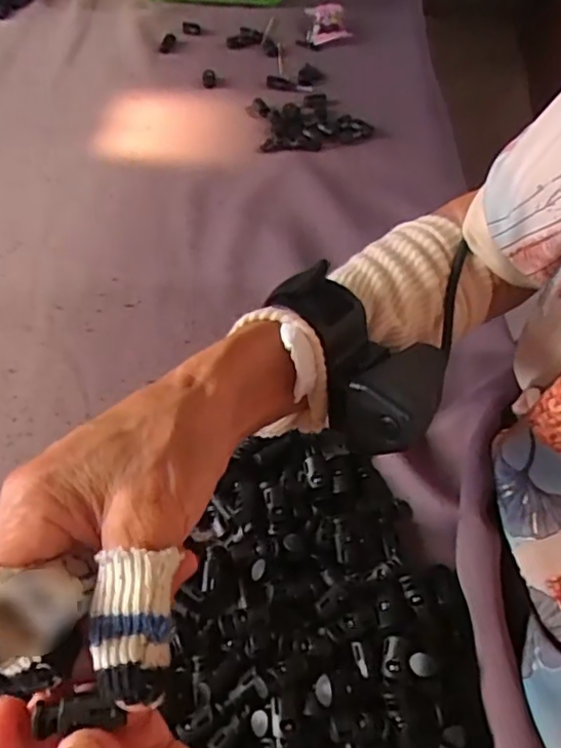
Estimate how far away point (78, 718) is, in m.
0.174
